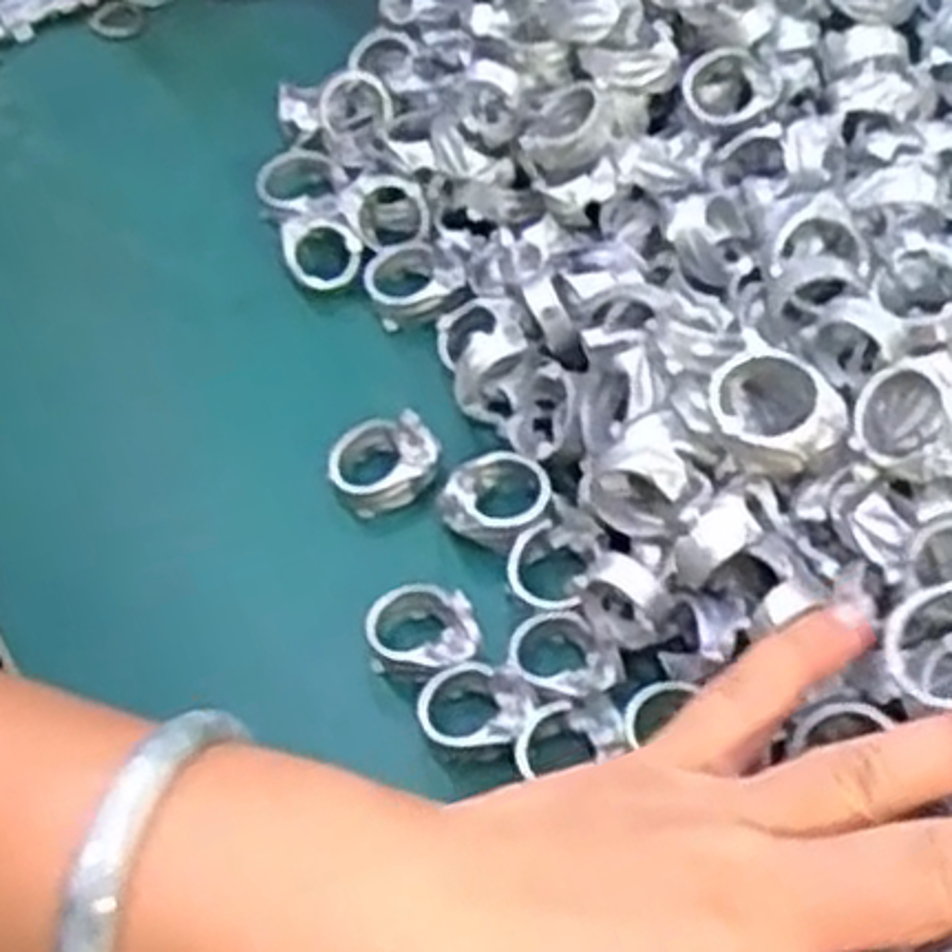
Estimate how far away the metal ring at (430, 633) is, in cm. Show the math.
Endpoints: (364, 635), (482, 635)
True size ≈ 3.0 cm
Size in the image = 482 - 364 = 118 px
Focal length ≈ 1470 px
Depth = focal length × true size / size in the image = 1470 × 3.0 / 118 = 37.4 cm
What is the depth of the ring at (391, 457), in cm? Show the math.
Endpoints: (336, 494), (435, 435)
True size ≈ 3.2 cm
Size in the image = √((435 - 336)² + (494 - 435)²) = 115 px
Depth = focal length × true size / size in the image = 1470 × 3.2 / 115 = 40.9 cm
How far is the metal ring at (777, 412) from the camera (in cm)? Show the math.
Endpoints: (709, 412), (847, 412)
True size ≈ 3.2 cm
Size in the image = 847 - 709 = 138 px
Depth = focal length × true size / size in the image = 1470 × 3.2 / 138 = 34.1 cm
